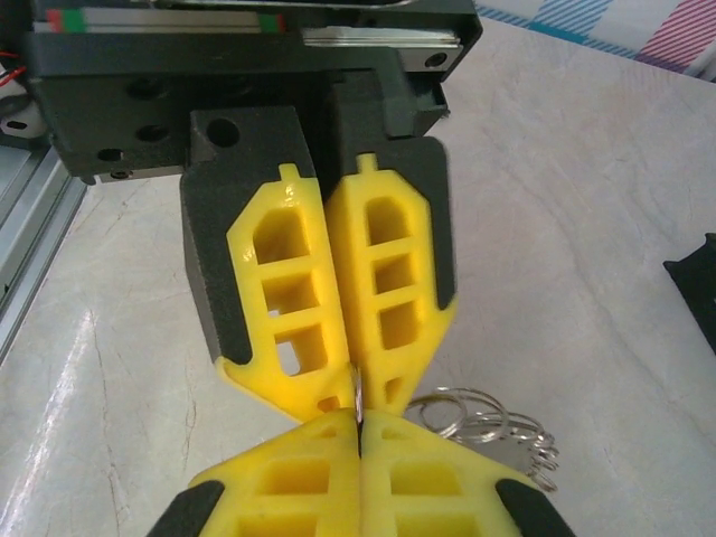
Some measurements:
Q: Can you see whether the spot at pixel (310, 308) or the spot at pixel (192, 364) is farther from the camera?
A: spot at pixel (192, 364)
Q: How far away from the viewer does the spot at pixel (361, 395) sit in centimeters? Just the number.
A: 9.5
Q: How far is the spot at pixel (92, 149) from me, looking through this camera in centimeters? Just the number.
A: 9.0
Q: What is the depth value of the spot at pixel (106, 347) in centimeters? Just the number.
A: 22.4
Q: Checking: how far is the spot at pixel (361, 395) from the spot at pixel (106, 347) in centimeters? Just the number.
A: 18.3
Q: Estimate depth: the spot at pixel (37, 348). In centimeters, please. Just the number.
A: 21.6
Q: Quick one: depth of the spot at pixel (125, 366) in centimeters? Just the number.
A: 22.2
Q: Q: distance between the spot at pixel (92, 149) and the spot at pixel (310, 308) in centimeters? Just the number.
A: 5.5
